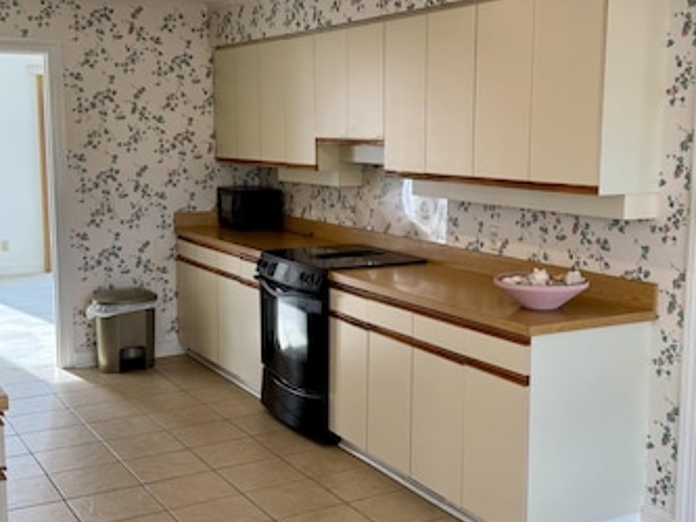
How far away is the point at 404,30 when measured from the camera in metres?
4.07

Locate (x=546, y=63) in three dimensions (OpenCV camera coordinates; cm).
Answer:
(72, -72, 330)

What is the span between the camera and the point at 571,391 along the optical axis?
320 centimetres

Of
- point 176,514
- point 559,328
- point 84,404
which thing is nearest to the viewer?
point 559,328

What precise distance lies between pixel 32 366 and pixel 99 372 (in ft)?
1.70

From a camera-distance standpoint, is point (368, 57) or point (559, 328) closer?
point (559, 328)

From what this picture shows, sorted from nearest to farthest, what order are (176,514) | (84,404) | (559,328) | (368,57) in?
(559,328), (176,514), (368,57), (84,404)

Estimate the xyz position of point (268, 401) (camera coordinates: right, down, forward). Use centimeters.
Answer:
(-41, 74, 482)

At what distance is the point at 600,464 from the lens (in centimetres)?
331

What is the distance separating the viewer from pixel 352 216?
5276mm

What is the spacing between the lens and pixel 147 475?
4.10m

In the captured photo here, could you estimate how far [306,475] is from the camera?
4.08 metres

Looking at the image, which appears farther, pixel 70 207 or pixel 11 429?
pixel 70 207

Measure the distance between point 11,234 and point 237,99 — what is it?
4.67 m

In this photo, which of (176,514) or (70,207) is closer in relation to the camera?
(176,514)

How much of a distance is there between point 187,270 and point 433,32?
107 inches

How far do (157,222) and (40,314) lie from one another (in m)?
2.23

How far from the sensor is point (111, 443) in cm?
450

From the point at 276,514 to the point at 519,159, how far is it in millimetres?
1687

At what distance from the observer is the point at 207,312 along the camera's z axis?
5649 millimetres

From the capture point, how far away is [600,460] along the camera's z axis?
10.9 feet

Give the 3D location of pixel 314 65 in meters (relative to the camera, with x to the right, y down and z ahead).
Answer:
(-0.18, -1.04, 4.85)

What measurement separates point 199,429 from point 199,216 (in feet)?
6.20
